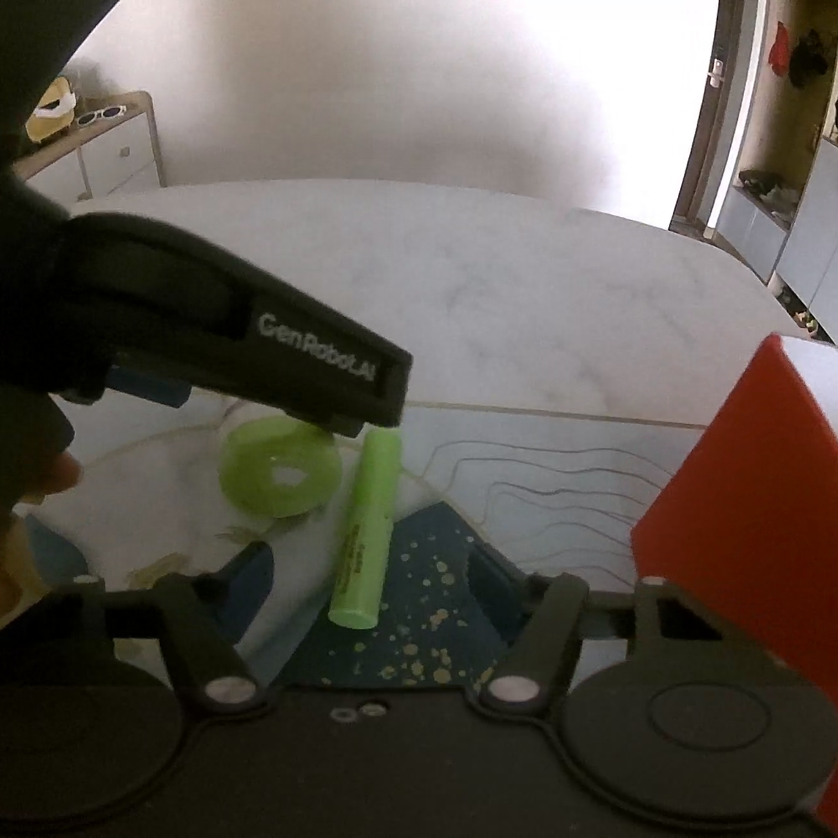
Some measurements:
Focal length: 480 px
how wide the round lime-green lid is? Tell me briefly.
Close to 1.7 inches.
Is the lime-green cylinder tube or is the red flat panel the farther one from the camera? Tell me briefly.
Probably the lime-green cylinder tube.
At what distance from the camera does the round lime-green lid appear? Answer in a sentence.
Its depth is about 6.3 inches.
